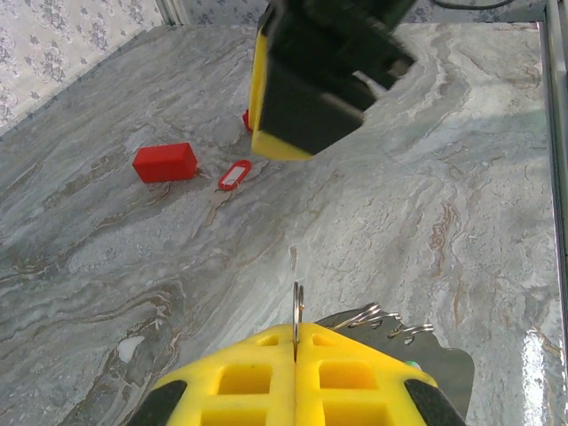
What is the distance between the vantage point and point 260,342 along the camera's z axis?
3.15 inches

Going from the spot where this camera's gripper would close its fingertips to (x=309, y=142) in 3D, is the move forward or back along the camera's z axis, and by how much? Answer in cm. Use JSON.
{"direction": "forward", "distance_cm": 10.1}

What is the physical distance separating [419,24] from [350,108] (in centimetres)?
46.9

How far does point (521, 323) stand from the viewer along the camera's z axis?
0.235 meters

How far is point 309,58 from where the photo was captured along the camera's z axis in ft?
0.529

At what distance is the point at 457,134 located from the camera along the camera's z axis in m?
0.366

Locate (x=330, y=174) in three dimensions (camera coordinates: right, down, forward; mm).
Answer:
(43, -40, 358)

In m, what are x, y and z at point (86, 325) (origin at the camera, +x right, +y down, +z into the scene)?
(-0.170, 0.094, 0.290)

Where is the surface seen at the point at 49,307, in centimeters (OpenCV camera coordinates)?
(-21.4, 8.4, 30.8)

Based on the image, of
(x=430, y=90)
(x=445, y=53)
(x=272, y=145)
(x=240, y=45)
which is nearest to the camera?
(x=272, y=145)

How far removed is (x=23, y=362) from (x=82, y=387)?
64mm

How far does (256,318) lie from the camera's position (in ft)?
0.884

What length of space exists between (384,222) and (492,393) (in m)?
0.147

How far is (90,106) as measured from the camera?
0.547 m

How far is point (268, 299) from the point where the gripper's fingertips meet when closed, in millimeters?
189

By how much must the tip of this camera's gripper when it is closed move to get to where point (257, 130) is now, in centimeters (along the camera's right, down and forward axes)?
(-1.8, -8.0, 9.6)

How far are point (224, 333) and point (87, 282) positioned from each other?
0.491 feet

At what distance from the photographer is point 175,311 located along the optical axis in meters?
0.285

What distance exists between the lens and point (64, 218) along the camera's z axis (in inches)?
15.04

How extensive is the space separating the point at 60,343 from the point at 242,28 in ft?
1.940

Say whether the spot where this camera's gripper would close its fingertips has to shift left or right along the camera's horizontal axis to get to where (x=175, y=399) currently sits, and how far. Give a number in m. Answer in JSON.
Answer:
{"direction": "left", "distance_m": 0.021}

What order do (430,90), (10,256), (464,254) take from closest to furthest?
(464,254), (10,256), (430,90)

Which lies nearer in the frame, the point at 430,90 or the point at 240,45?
the point at 430,90

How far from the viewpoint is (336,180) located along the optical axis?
13.81 inches

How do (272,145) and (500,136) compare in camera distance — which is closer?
(272,145)

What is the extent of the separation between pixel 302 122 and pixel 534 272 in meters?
0.211
